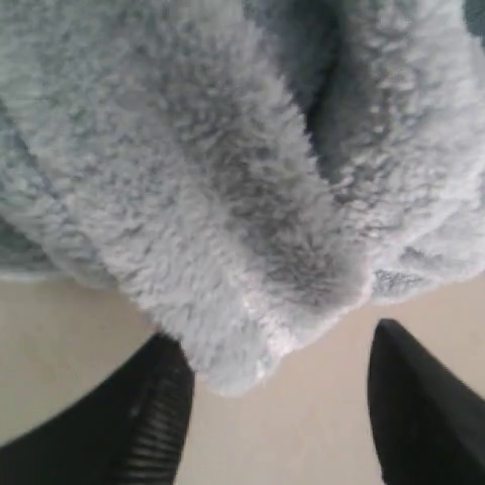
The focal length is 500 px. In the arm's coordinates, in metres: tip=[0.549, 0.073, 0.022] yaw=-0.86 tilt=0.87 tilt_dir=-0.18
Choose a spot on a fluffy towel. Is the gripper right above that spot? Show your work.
Fluffy towel: pixel (258, 167)
Going straight down, the gripper lands at: (287, 354)
Error right in the picture ≈ -0.028 m
Error up in the picture ≈ 0.038 m
Picture right, in the arm's axes = (cos(yaw), sin(yaw)) = (cos(-0.86), sin(-0.86)) = (0.652, -0.758)
Picture up, in the arm's axes = (-sin(yaw), cos(yaw)) = (0.758, 0.652)
Move = error right × picture right + error up × picture up = -0.028 × (0.652, -0.758) + 0.038 × (0.758, 0.652) = (0.011, 0.046) m
New position = tip + move = (0.549, 0.073) + (0.011, 0.046) = (0.560, 0.119) m
Length of the move = √(0.011² + 0.046²) = 0.047 m
Lined up (within 0.02 m)? 0.047 ≥ 0.02, so no
